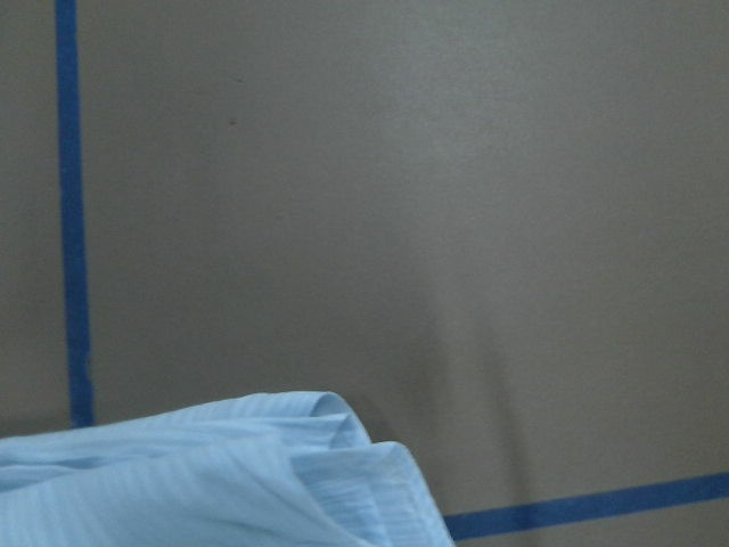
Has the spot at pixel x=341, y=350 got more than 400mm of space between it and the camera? no
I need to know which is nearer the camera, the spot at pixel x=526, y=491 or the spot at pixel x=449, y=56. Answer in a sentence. Between the spot at pixel x=449, y=56 and the spot at pixel x=526, y=491, the nearer to the camera turns out to be the spot at pixel x=526, y=491.
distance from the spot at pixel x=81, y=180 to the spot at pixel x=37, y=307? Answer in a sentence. Going straight from the spot at pixel x=81, y=180 to the spot at pixel x=37, y=307 covers 59mm.
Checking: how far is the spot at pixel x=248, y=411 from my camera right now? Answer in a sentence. The camera's distance to the spot at pixel x=248, y=411 comes out to 217mm.
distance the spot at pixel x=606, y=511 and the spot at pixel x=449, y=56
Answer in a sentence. A string stretched from the spot at pixel x=606, y=511 to the spot at pixel x=449, y=56 would measure 212mm.
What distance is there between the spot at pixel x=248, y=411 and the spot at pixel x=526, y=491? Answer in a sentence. Measured in 3D, the distance from the spot at pixel x=248, y=411 to the spot at pixel x=526, y=491 is 118mm.
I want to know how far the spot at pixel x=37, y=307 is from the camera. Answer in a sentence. In camera coordinates, the spot at pixel x=37, y=307 has a depth of 225mm.
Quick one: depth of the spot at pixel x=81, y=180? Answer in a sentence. In this image, the depth of the spot at pixel x=81, y=180 is roughly 236mm.
